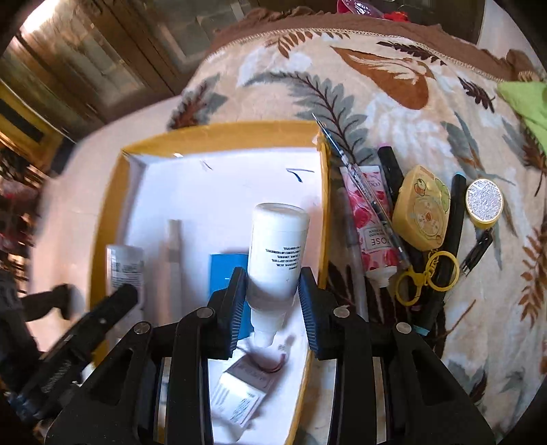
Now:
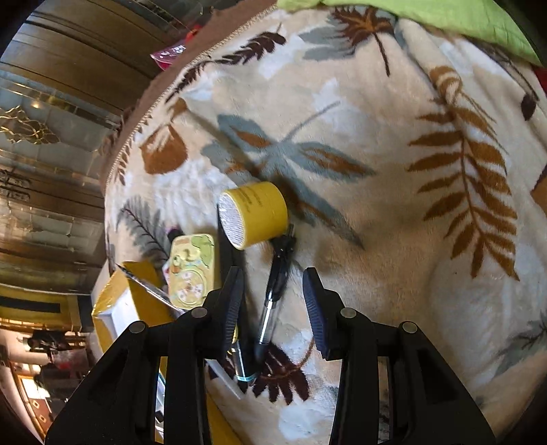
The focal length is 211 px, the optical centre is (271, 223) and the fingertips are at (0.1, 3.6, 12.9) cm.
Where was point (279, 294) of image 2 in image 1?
[470, 266]
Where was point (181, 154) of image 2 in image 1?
[416, 102]
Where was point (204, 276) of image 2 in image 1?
[441, 217]
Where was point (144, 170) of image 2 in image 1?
[359, 72]
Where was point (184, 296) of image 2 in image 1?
[422, 222]
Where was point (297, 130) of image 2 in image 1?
[496, 177]
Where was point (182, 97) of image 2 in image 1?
[428, 67]
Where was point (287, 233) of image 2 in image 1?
[488, 231]
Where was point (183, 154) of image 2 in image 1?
[419, 104]
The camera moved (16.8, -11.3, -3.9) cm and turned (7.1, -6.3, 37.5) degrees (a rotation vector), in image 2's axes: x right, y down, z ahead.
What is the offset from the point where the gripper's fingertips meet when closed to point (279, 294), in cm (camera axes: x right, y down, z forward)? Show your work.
Match in image 1: (470, 266)
Lens distortion: too large to triangulate
Estimated depth ≈ 13.5 cm
Right of the camera ≈ 0.5 cm
Down from the camera ≈ 4.7 cm
Offset = (right, down, depth) - fingertips = (0.5, 4.7, 13.5) - (0.1, 3.6, 12.9) = (0.4, 1.1, 0.6) cm
Between the fingers? maybe
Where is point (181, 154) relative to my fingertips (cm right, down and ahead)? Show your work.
Match in image 1: (416, 102)
Lens distortion: too large to triangulate
Estimated depth ≈ 20.9 cm
Right of the camera ≈ -9.9 cm
Down from the camera ≈ -7.6 cm
Offset = (right, down, depth) - fingertips = (-9.9, -7.6, 20.9) - (0.1, 3.6, 12.9) = (-10.0, -11.2, 8.0) cm
Between the fingers? no
